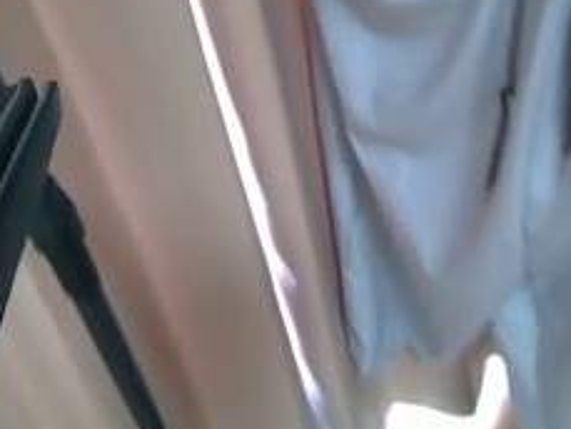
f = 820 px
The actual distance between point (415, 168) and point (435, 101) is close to 9cm.
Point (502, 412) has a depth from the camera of 119cm.
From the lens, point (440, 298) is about 79cm away.
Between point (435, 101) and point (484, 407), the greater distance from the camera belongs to point (484, 407).
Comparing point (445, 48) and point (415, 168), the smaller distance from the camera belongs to point (445, 48).
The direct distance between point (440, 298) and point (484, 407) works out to 47cm.
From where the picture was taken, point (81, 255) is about 54cm away.
